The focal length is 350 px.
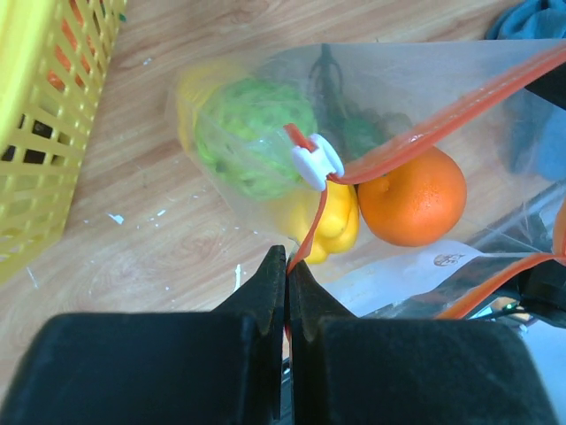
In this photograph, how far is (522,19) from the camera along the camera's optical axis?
42.1cm

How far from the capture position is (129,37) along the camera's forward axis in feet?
1.108

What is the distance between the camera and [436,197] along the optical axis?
0.746 feet

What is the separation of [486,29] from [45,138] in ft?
1.692

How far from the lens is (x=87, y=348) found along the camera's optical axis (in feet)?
0.106

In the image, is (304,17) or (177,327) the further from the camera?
(304,17)

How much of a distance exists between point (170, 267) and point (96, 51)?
20.6 centimetres

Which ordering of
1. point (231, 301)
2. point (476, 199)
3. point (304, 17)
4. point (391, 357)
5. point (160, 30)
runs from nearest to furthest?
point (391, 357) → point (231, 301) → point (160, 30) → point (304, 17) → point (476, 199)

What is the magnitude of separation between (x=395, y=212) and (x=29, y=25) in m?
0.209

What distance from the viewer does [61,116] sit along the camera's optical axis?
226 millimetres

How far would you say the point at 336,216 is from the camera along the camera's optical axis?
24.0cm

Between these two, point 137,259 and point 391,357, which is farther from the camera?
point 137,259

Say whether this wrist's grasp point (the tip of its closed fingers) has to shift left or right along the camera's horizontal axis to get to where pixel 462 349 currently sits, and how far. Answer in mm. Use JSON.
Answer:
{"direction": "right", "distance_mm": 17}

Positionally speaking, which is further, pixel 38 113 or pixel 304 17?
pixel 304 17

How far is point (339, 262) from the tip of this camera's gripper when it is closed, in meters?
0.268

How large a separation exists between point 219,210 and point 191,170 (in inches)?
1.99

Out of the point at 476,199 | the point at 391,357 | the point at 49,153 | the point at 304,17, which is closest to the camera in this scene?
the point at 391,357

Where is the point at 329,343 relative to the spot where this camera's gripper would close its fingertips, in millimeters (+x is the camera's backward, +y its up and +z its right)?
(115, 6, 5)

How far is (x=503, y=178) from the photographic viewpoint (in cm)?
46.9

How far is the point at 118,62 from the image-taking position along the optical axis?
33.6 centimetres

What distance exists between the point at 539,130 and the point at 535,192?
91 millimetres

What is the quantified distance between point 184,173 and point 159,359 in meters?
0.345

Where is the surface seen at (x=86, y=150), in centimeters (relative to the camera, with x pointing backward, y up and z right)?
(-33.2, 6.4, -19.6)

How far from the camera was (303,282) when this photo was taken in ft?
0.344

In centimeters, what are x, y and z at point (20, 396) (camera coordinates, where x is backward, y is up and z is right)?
(-3.0, -1.6, -2.3)

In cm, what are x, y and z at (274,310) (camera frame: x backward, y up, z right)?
(-8.4, -2.3, -0.3)

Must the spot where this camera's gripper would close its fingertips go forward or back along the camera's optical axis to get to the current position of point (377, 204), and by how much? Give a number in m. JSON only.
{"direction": "forward", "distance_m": 0.094}
